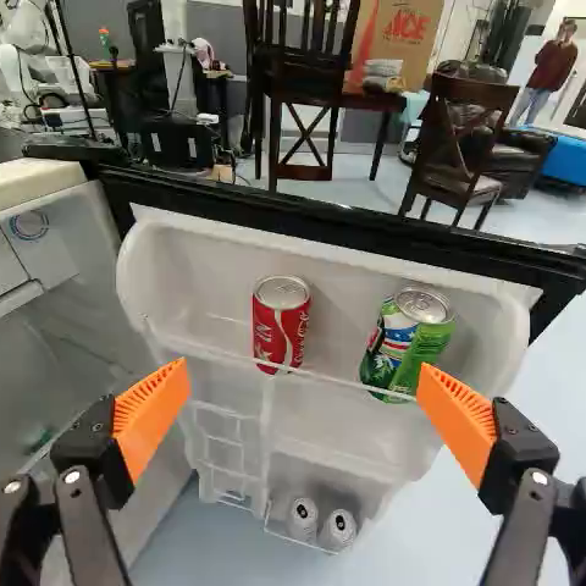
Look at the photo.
1. Which is closer to the camera if you compare the red can at [282, 298] and the fridge?
Closer: the red can
2. how wide is the red can at [282, 298], more than 0.02 m?
yes
3. Please report the distance between the lens and the green can at [414, 326].
Roughly 0.24 m.
